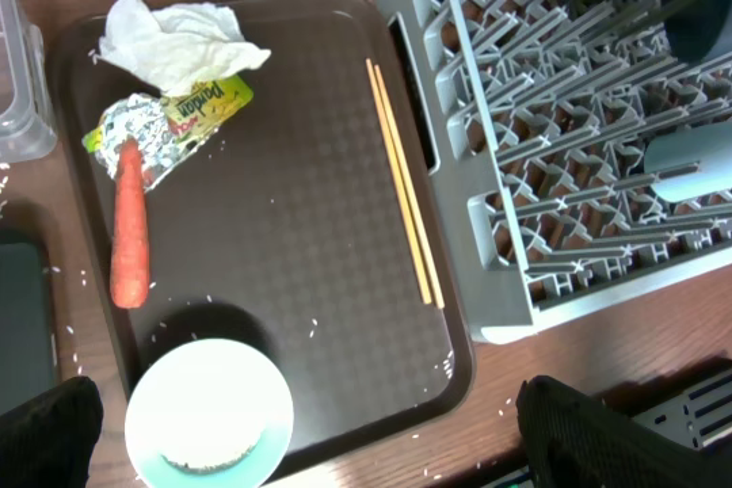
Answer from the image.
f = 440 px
If I draw an arrow from the gripper to the chopsticks @ (404, 178), does it point left or right? Return JSON.

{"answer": "right"}

After swapping the positions of the yellow-green wrapper @ (167, 124) and the chopsticks @ (404, 178) in an editor, which side of the chopsticks @ (404, 178) is the yellow-green wrapper @ (167, 124) on, right or left? Return JSON.

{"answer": "right"}

